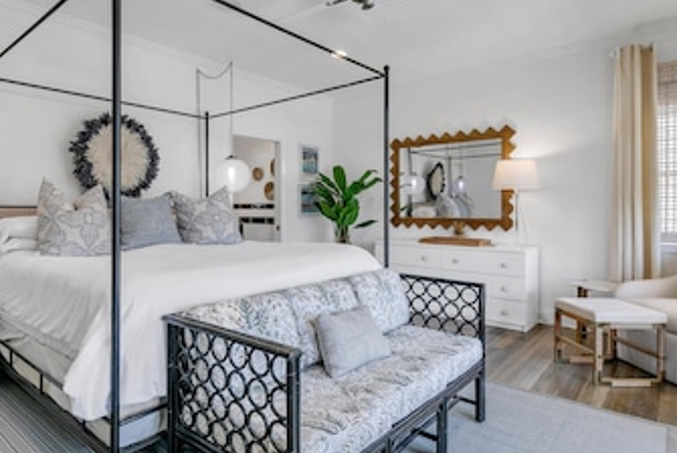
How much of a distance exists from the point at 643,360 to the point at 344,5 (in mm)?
3275

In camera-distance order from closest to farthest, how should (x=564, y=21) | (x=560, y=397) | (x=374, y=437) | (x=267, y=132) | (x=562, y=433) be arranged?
(x=374, y=437)
(x=562, y=433)
(x=560, y=397)
(x=564, y=21)
(x=267, y=132)

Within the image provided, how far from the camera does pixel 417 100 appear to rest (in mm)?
5911

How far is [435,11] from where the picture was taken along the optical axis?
4.00 m

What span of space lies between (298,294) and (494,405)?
146cm

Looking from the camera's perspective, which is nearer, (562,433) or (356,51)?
(562,433)

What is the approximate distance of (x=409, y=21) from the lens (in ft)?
13.7

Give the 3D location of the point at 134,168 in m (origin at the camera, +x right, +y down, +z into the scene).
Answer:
(-1.72, -0.46, 4.09)

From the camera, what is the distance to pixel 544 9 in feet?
13.5

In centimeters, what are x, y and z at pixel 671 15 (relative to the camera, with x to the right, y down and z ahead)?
(248, -156, 440)

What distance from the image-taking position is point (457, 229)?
5.61 metres

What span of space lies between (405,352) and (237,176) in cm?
274

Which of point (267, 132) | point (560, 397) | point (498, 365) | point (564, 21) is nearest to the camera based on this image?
point (560, 397)

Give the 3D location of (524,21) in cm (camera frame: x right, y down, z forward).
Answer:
(139, -156, 434)

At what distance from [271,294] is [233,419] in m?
0.67

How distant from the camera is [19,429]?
2335 millimetres

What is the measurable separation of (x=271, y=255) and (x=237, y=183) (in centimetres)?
198

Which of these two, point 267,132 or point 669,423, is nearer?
point 669,423

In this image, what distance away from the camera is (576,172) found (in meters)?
5.03

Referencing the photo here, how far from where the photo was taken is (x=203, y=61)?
15.8 feet

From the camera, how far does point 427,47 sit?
4.86 meters

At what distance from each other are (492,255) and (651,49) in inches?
80.4

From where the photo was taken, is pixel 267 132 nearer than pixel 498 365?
No
